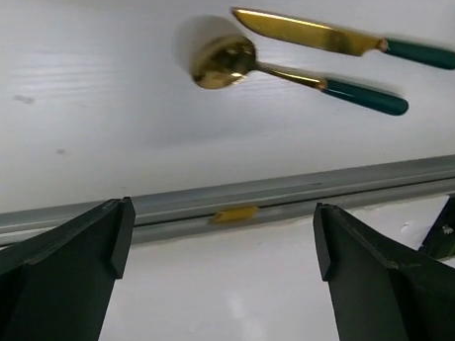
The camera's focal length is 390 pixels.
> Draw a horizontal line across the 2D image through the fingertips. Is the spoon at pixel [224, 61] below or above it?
above
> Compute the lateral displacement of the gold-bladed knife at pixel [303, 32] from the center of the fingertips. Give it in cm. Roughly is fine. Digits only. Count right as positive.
5
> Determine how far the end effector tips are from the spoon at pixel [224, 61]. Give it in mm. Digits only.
121
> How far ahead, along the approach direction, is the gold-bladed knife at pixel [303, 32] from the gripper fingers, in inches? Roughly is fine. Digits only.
6
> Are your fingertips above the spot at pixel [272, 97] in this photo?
no
